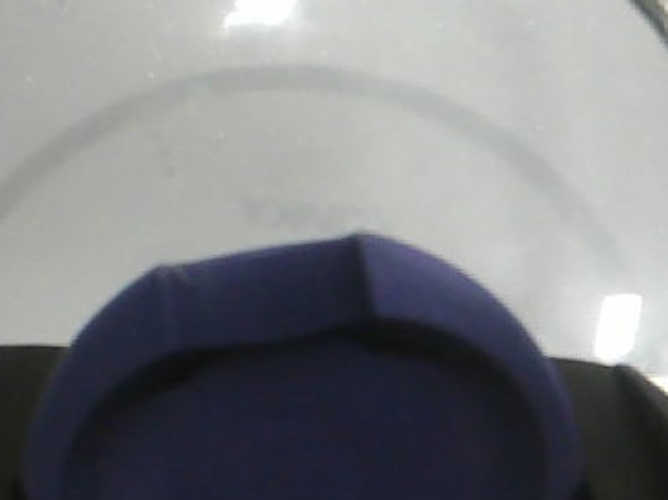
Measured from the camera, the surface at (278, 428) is 7.9 cm away.
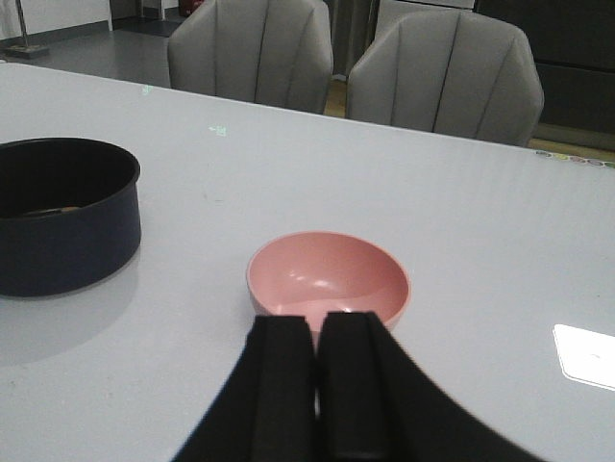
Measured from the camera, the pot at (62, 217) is 38.5 cm away.
